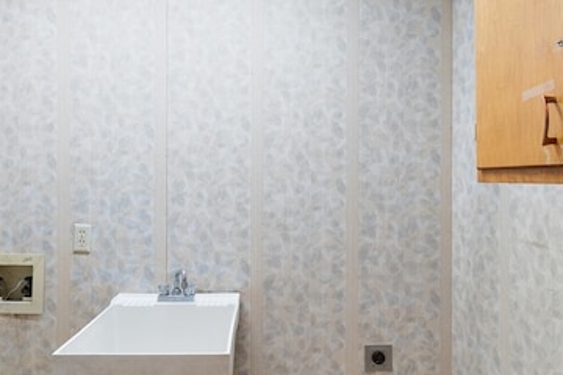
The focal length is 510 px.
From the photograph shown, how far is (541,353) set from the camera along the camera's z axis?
1.62m

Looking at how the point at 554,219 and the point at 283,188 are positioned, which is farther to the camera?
the point at 283,188

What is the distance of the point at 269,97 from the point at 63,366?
133 cm

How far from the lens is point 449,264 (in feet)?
7.50

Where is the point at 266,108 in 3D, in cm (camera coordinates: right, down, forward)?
(-7, -34, 221)

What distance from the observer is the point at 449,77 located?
7.45 ft

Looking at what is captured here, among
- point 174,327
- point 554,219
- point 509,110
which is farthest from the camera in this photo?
point 174,327

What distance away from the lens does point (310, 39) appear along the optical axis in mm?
2228

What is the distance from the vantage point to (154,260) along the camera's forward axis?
219 centimetres

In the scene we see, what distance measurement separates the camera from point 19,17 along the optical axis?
2.13m

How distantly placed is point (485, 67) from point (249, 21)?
48.7 inches

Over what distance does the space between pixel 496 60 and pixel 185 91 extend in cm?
136

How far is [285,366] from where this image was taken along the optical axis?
2.24 meters

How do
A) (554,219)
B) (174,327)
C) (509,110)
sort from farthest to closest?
(174,327) → (554,219) → (509,110)

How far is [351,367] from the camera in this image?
7.41ft

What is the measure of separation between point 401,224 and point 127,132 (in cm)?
125

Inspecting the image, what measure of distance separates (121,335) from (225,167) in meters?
0.80

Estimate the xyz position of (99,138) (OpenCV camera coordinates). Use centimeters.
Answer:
(-78, -21, 216)

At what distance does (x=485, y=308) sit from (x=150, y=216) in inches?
54.7

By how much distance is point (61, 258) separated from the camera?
2.16m

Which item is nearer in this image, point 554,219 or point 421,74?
point 554,219

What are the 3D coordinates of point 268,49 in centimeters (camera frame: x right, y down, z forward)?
(-6, -60, 221)
